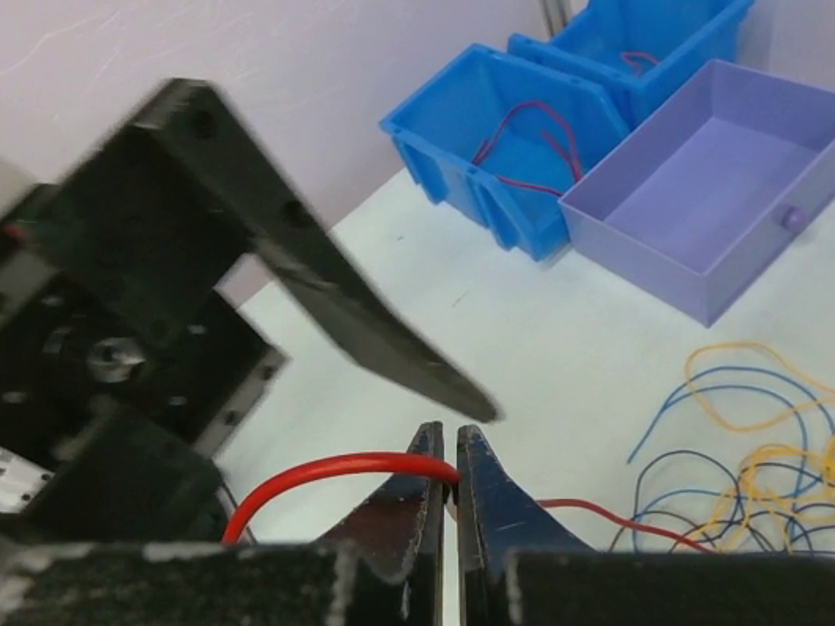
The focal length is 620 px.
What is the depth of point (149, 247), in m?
0.169
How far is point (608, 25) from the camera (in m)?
0.745
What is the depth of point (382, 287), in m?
0.705
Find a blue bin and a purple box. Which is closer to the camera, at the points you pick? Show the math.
Blue bin: at (438, 129), depth ≈ 71.9 cm
Purple box: at (744, 156), depth ≈ 61.1 cm
Compare the depths: 61.1 < 71.9
Closer to the camera: purple box
